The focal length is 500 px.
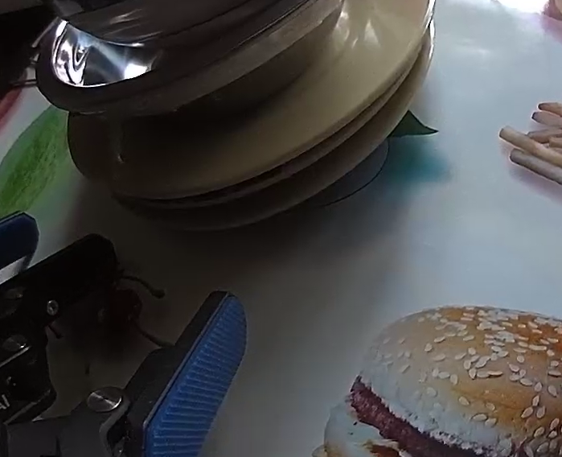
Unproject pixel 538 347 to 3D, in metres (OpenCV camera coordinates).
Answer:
(0.062, 0.032, 0.109)

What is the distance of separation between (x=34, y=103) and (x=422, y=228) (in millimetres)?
257

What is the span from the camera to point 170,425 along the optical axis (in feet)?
0.274

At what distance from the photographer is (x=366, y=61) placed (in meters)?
0.137

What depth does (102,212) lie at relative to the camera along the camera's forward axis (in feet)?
0.652

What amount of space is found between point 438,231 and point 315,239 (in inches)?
1.48

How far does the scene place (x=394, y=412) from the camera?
0.116 meters

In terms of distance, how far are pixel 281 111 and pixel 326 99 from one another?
0.013 meters

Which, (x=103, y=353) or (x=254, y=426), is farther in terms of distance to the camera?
(x=103, y=353)

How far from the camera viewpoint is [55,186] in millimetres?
224

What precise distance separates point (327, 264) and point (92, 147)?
0.092 metres

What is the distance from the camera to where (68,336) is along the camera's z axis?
0.174 metres

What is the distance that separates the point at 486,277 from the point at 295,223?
0.204ft

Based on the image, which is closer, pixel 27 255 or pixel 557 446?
pixel 557 446

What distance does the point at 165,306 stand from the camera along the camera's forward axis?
16.3 centimetres

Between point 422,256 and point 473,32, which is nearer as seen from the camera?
point 422,256

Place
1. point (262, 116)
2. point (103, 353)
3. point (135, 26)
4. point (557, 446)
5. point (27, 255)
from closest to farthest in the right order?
point (557, 446) < point (135, 26) < point (262, 116) < point (103, 353) < point (27, 255)

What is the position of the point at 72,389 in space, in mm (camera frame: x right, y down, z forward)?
(-78, 59, 162)

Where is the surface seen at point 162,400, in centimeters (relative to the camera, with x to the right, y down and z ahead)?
(-2.3, 3.1, 8.5)

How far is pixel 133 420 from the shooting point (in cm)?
8.0

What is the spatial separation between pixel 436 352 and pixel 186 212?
0.085 metres

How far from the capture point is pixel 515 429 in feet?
0.334

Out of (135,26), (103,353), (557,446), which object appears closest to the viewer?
(557,446)
